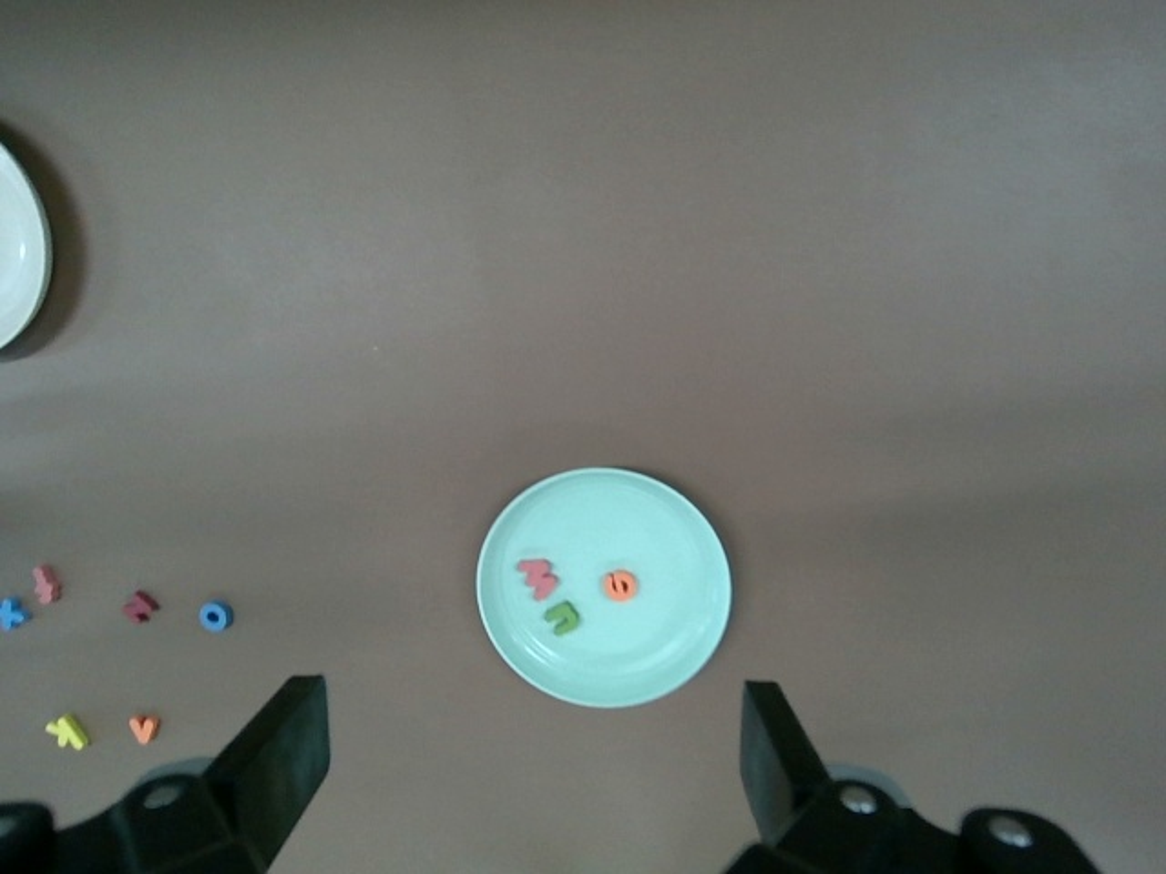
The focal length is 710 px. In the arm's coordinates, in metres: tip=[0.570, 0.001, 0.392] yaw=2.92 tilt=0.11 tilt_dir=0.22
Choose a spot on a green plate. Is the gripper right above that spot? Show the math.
Green plate: pixel (642, 658)
Where the gripper would land: (619, 434)
Offset right in the image ≈ 0.018 m
Offset up in the image ≈ -0.183 m
Image right, in the arm's axes = (cos(yaw), sin(yaw)) = (cos(2.92), sin(2.92)) = (-0.976, 0.220)
Image up, in the arm's axes = (-sin(yaw), cos(yaw)) = (-0.220, -0.976)
Move = offset right · image right + offset up · image up = 0.018 · (-0.976, 0.220) + (-0.183) · (-0.220, -0.976) = (0.023, 0.183) m
Goal = tip + move = (0.570, 0.001) + (0.023, 0.183) = (0.593, 0.184) m
Distance to move = √(0.023² + 0.183²) = 0.184 m
Lined up (within 0.02 m)? 0.184 ≥ 0.02, so no
